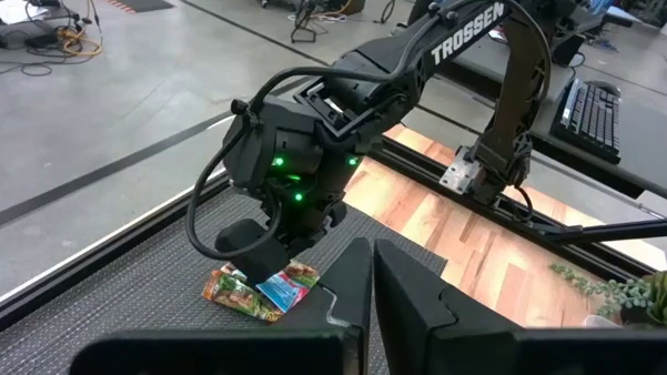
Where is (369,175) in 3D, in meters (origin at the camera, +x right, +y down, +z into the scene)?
(0.069, -0.022, 0.695)

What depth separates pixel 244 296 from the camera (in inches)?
16.83

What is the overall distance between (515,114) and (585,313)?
32.3cm

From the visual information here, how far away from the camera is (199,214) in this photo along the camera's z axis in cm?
54.1

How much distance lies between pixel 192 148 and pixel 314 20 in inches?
104.35

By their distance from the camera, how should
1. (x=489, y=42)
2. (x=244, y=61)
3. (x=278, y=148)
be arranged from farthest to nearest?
1. (x=244, y=61)
2. (x=489, y=42)
3. (x=278, y=148)

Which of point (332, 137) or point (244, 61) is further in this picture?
point (244, 61)

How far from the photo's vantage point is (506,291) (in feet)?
1.779

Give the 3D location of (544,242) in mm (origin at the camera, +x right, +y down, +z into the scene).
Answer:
(376, 98, 629)

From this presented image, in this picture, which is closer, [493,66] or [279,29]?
[493,66]

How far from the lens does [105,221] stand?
153.3 cm

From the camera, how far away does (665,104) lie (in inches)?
137.43

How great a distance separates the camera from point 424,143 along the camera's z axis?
0.823 m

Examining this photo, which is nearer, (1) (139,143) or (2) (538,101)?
(2) (538,101)

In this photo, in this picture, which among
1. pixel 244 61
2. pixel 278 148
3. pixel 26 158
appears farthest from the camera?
pixel 244 61

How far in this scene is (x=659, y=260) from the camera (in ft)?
2.142

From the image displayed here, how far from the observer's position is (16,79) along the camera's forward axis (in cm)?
219.1

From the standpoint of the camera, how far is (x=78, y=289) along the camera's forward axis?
42.1cm

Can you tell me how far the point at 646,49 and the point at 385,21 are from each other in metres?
3.767

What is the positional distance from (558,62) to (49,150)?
87.41 inches

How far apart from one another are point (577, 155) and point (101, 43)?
124.93 inches

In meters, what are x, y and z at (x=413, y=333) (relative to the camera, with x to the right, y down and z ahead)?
(0.015, 0.027, 0.066)

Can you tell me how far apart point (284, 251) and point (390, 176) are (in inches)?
15.66
